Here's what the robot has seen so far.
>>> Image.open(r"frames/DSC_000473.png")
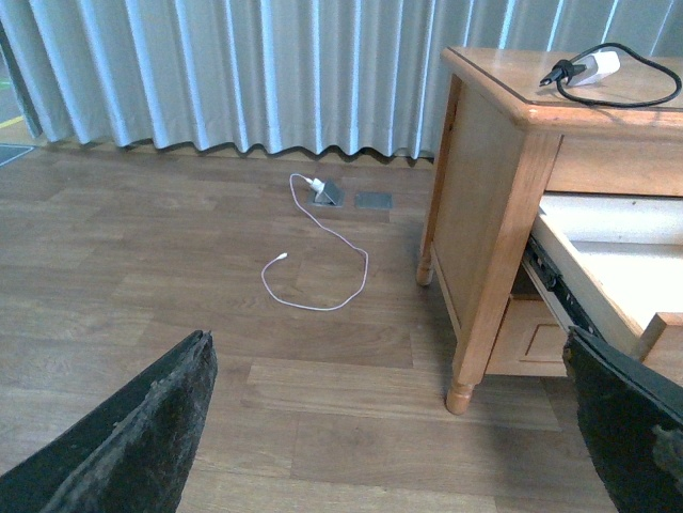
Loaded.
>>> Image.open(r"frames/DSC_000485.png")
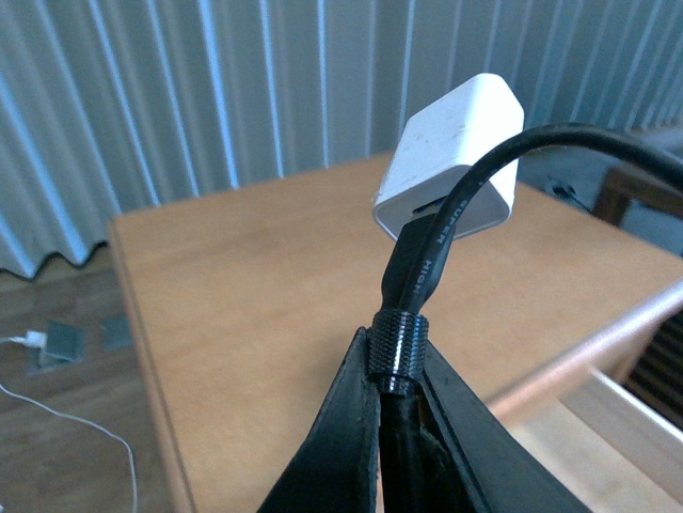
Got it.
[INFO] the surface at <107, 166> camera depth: 1.24 m
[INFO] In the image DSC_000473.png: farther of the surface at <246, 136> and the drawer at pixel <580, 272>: The surface at <246, 136>
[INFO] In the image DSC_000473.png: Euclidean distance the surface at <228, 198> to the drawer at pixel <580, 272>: 1.20 m
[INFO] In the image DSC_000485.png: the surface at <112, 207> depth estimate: 1.29 m
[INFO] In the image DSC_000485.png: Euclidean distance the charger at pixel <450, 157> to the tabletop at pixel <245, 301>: 0.29 m
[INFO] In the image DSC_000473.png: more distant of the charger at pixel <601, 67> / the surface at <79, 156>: The surface at <79, 156>
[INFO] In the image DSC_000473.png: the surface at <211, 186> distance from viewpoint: 1.50 m
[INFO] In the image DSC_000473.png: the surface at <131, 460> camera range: 0.07 m
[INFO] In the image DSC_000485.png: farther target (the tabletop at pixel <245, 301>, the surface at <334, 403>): The tabletop at pixel <245, 301>
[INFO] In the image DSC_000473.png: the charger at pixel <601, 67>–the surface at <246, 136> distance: 1.45 m
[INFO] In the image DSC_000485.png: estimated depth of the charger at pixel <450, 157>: 0.12 m
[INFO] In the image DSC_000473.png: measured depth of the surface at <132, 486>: 0.07 m
